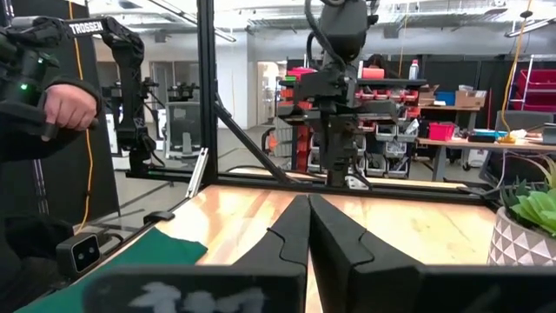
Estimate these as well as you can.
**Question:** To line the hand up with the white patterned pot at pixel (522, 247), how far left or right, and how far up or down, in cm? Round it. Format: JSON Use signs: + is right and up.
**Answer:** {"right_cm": 25, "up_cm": -14}

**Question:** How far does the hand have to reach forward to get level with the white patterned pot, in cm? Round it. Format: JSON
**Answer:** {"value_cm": 15}

